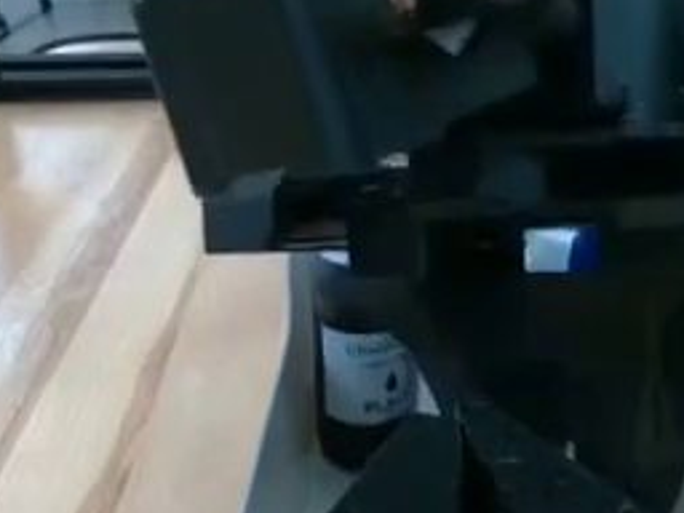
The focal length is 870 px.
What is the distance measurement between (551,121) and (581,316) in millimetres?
35

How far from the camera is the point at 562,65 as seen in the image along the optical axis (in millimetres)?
147

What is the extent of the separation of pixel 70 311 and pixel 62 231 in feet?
0.305

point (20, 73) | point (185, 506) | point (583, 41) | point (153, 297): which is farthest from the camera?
point (20, 73)

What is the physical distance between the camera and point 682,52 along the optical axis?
0.161m

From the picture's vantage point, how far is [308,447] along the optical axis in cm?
30.4

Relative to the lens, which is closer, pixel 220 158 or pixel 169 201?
pixel 220 158

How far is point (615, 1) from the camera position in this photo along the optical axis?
5.96 inches

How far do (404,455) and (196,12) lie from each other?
2.93 inches

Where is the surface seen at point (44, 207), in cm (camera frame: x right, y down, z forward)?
(-17.8, -2.9, 52.5)

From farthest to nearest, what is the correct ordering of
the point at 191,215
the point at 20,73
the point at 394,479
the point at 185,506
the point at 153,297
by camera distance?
the point at 20,73 > the point at 191,215 > the point at 153,297 > the point at 185,506 > the point at 394,479

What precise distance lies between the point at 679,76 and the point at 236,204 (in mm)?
106

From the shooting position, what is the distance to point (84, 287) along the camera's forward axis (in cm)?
43.7

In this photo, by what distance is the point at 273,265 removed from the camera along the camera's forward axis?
0.450 m

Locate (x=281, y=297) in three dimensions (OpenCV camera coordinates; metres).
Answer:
(-0.029, 0.020, 0.422)

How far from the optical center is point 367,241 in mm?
186

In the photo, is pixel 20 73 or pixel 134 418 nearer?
pixel 134 418

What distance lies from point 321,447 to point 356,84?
0.688 feet

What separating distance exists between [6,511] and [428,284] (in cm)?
20.1

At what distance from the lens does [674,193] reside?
14.8 cm

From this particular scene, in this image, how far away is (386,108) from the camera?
0.119 meters

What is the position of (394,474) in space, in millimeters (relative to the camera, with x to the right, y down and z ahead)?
(5, 21, 82)

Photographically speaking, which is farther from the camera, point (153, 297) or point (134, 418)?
point (153, 297)
